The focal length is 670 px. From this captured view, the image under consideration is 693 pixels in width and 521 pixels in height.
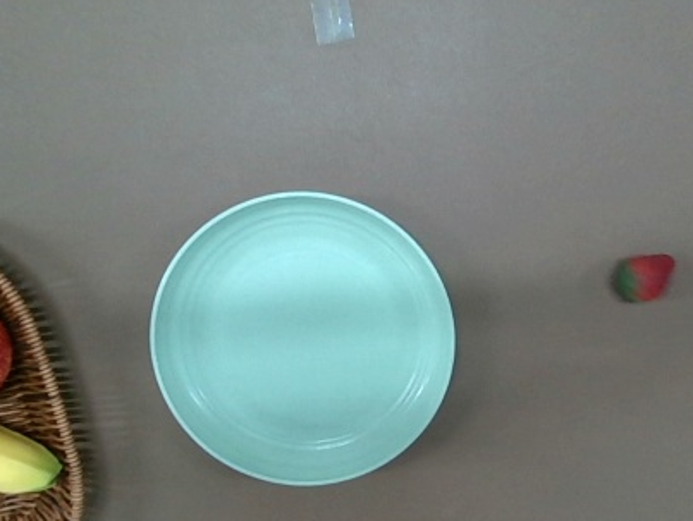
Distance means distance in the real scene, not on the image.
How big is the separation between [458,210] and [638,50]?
5.98 inches

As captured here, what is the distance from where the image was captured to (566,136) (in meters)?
0.43

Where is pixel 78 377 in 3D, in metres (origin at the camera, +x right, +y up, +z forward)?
(-0.185, -0.082, 0.466)

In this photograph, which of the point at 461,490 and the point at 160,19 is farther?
the point at 461,490

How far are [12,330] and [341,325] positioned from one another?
214 millimetres

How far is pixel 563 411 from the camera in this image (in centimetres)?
45.8

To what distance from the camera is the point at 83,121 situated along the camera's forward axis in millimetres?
443

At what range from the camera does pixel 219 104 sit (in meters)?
0.44

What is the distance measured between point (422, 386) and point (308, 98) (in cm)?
20.1

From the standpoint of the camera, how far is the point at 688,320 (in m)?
0.45

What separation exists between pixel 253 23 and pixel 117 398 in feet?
0.87

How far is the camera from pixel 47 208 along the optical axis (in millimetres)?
451

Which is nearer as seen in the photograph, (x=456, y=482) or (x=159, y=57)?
(x=159, y=57)

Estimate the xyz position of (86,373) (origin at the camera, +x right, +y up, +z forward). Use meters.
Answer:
(-0.179, -0.079, 0.465)

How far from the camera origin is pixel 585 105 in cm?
43.1

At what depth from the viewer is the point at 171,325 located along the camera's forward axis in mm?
441

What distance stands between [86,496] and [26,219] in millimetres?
199

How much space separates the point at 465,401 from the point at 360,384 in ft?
0.25

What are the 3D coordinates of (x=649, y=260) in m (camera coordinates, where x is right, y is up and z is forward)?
(0.204, 0.000, 0.438)

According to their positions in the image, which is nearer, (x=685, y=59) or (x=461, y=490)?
(x=685, y=59)

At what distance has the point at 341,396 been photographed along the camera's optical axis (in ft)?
1.50
